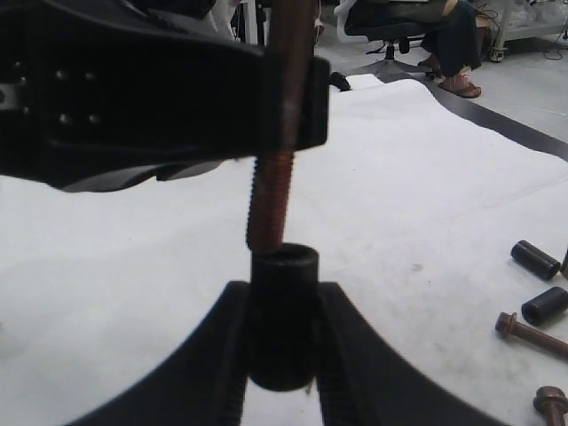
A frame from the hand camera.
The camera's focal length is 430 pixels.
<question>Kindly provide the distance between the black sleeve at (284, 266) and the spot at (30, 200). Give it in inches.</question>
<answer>18.2 inches.</answer>
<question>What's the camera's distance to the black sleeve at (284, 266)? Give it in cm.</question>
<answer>10.4 centimetres.</answer>
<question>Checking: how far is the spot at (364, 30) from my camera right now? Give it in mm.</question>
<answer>2491 millimetres.</answer>
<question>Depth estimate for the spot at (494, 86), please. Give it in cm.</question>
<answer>277.5 centimetres.</answer>
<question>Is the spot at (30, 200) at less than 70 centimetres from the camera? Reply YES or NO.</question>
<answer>YES.</answer>
